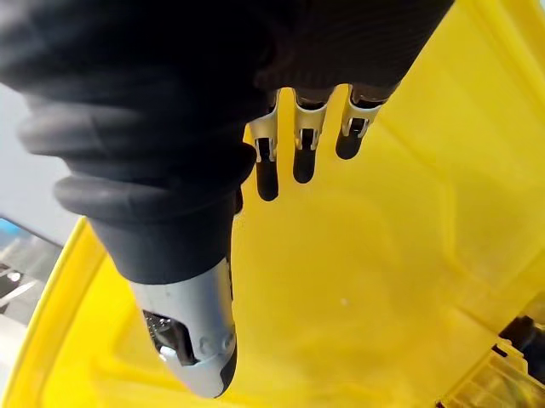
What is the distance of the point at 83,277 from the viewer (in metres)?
0.129

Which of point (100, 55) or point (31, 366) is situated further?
point (31, 366)

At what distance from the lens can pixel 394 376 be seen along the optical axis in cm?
25.0

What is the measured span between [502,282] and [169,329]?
31.0 cm

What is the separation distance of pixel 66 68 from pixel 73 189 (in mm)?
22

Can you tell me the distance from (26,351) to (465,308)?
13.19 inches

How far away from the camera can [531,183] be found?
0.211 meters

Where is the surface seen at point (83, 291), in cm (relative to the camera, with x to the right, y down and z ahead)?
(-9.3, 4.0, 13.0)

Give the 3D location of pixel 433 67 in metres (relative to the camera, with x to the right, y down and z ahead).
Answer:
(0.113, -0.098, 0.173)

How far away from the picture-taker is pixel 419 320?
0.241m

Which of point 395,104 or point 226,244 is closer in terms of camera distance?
point 226,244

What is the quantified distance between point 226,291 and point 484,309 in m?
0.294

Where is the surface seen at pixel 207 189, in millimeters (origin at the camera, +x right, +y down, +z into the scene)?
(-12, -5, 53)

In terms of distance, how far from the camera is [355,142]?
0.141 metres

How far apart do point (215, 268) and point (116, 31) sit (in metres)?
0.051

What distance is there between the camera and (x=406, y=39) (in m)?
0.056

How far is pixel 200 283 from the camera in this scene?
0.065 metres

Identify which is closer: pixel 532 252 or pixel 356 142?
pixel 356 142

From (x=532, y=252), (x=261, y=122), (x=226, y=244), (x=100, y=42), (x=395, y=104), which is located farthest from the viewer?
(x=532, y=252)

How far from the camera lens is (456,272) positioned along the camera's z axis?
0.236 meters

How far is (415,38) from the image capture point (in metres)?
0.057

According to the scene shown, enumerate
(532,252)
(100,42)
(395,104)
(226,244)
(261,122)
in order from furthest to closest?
1. (532,252)
2. (395,104)
3. (261,122)
4. (226,244)
5. (100,42)

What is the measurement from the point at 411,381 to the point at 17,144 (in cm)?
38.2
